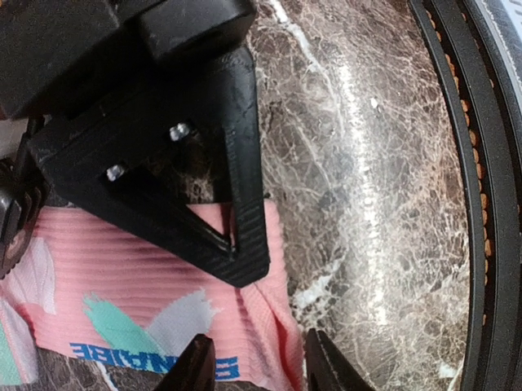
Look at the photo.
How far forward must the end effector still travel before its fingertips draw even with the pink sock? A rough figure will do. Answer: 20 millimeters.
